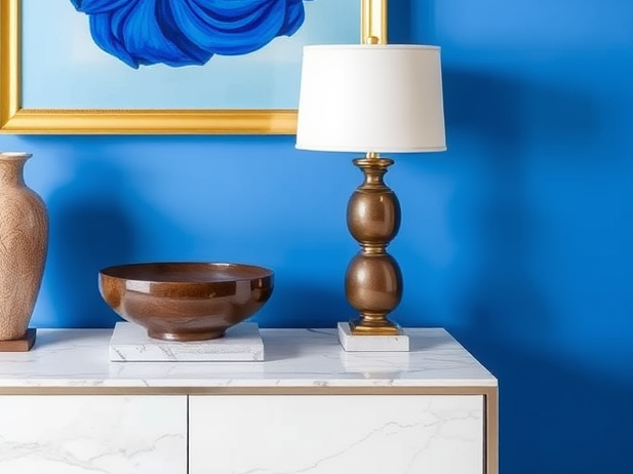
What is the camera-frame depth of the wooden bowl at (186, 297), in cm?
223.4
